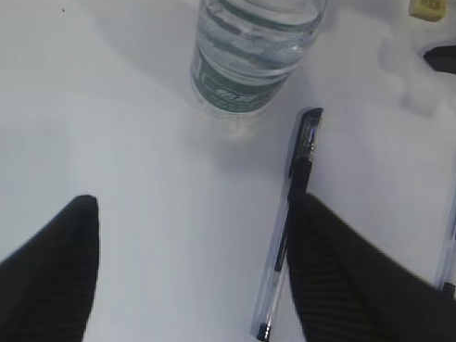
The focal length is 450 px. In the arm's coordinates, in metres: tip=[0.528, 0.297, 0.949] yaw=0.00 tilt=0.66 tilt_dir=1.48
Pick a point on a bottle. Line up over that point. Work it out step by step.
Bottle: at (263, 20)
Going straight down, the gripper lands at: (170, 236)
Gap right in the image ≈ 0.033 m
Gap up in the image ≈ 0.085 m
Image right, in the arm's axes = (cos(yaw), sin(yaw)) = (cos(0.00), sin(0.00)) = (1.000, 0.000)
Image up, in the arm's axes = (-sin(yaw), cos(yaw)) = (0.000, 1.000)
Move = gap right * image right + gap up * image up = 0.033 * (1.000, 0.000) + 0.085 * (0.000, 1.000) = (0.033, 0.085) m
New position = tip + move = (0.528, 0.297) + (0.033, 0.085) = (0.561, 0.382) m
Distance to move = sqrt(0.033^2 + 0.085^2) = 0.091 m
Lined up before moving (within 0.02 m)? 0.091 >= 0.02, so no
